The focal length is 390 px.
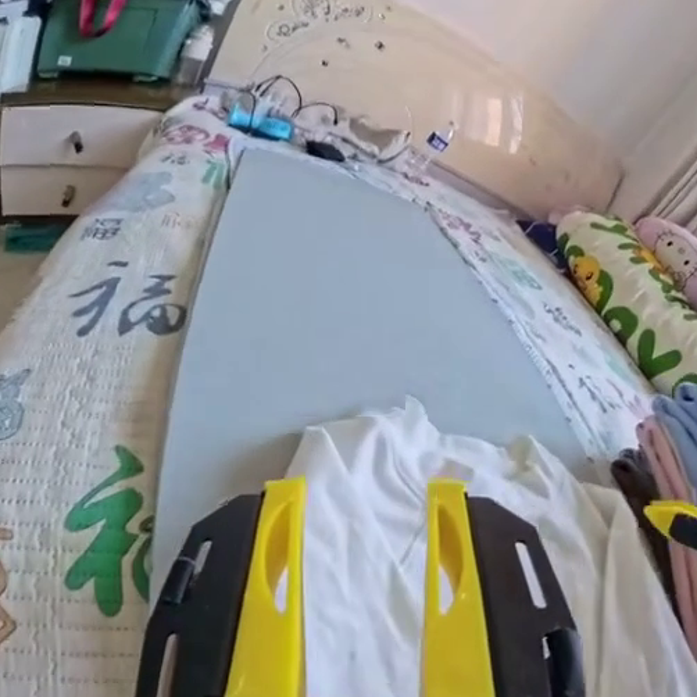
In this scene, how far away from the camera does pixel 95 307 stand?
0.927 ft

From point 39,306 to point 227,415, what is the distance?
0.674 ft

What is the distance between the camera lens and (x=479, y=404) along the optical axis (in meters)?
0.350

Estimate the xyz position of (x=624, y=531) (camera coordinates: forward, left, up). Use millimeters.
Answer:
(261, -245, -142)

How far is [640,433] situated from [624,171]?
6.422 feet

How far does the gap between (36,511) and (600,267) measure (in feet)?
4.567

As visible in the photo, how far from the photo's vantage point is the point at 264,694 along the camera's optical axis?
0.047m

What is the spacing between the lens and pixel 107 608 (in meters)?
0.129

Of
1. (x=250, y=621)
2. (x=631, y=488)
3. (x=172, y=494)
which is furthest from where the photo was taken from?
(x=631, y=488)

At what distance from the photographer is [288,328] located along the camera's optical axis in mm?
319

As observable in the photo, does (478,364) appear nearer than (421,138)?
Yes

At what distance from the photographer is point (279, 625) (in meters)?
0.062

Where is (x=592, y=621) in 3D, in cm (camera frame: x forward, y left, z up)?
(19.4, -17.8, -18.1)

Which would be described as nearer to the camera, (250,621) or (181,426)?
(250,621)

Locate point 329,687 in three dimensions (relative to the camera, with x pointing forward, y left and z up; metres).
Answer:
(0.122, 0.010, -0.141)

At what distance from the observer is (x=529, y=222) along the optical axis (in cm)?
143.1

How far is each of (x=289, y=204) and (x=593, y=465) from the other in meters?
0.522

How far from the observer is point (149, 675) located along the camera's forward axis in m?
0.050

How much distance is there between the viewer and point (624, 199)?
5.395 feet

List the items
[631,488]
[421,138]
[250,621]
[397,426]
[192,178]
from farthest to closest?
[421,138], [192,178], [631,488], [397,426], [250,621]

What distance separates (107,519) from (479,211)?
1353 mm

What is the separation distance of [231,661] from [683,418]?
498 millimetres
